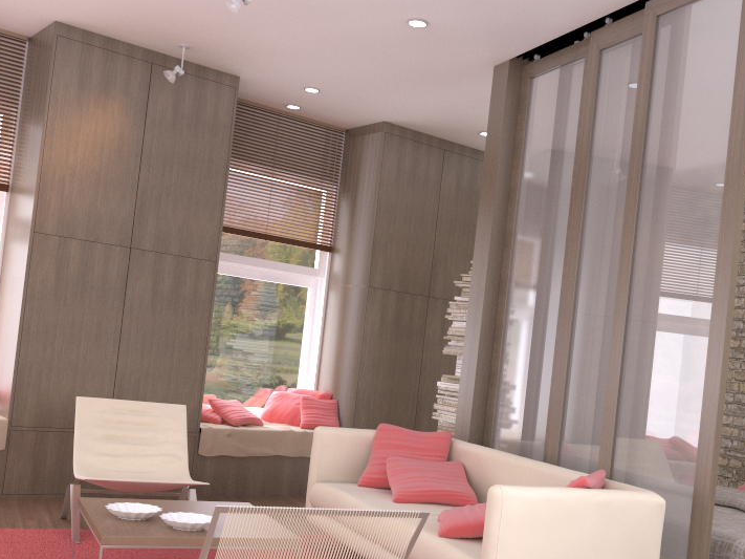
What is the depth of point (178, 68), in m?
6.48
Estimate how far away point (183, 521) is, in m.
4.04
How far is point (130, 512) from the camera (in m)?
4.13
